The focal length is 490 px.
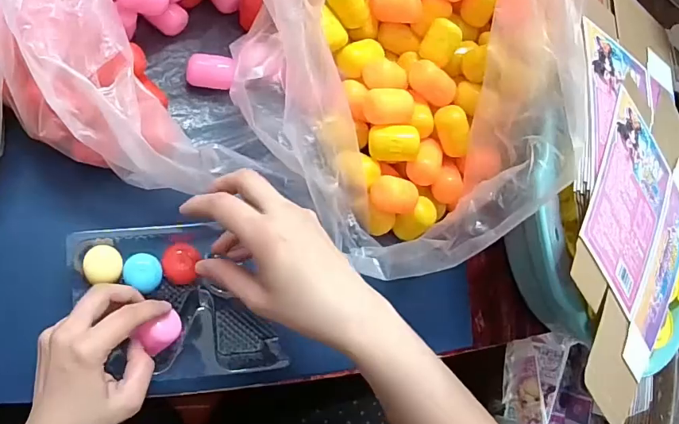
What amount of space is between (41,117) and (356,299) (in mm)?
269

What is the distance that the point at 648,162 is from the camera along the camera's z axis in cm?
42.6

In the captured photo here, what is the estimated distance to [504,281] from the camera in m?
0.54

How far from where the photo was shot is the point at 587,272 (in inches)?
14.40

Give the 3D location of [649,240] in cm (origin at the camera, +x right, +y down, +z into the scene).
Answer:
(31.7, 2.0, 42.0)

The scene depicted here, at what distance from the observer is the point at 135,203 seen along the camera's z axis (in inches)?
15.32

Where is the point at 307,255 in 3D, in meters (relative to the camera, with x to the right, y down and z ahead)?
(-0.019, 0.026, 0.296)

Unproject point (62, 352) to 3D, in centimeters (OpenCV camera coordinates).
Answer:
(-18.0, 9.5, 27.9)

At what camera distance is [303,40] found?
343 mm

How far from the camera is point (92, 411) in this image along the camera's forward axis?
0.28m

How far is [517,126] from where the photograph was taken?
0.37m

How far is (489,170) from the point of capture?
43.2 cm

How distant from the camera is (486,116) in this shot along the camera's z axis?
1.376 feet

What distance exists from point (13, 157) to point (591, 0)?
0.58m
